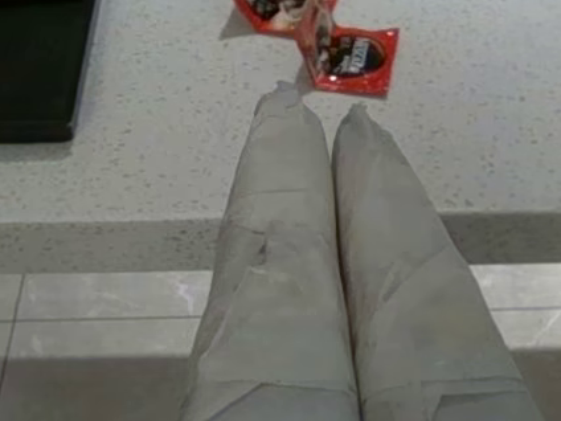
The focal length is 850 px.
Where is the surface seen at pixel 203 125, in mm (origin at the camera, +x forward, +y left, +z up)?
(441, 40, 44)

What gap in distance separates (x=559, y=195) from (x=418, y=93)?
95mm

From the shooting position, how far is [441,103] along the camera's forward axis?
18.09 inches

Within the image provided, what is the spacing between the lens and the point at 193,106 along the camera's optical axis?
45.1 cm

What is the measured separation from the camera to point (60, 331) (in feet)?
4.765

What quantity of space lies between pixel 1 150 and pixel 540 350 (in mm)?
1224

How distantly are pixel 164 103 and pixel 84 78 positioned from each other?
5.1cm

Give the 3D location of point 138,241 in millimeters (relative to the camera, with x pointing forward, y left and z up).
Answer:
(406, 68, -15)

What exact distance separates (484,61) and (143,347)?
1.063 metres

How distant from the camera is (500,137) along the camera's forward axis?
0.442 meters

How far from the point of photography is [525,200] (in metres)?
0.411

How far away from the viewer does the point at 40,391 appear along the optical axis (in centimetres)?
138.0

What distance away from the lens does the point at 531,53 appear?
493mm

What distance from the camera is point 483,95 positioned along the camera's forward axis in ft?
1.523

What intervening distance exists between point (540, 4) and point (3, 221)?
34.3 centimetres

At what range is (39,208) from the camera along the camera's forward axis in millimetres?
402

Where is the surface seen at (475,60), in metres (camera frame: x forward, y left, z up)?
(0.487, -0.110, 0.085)
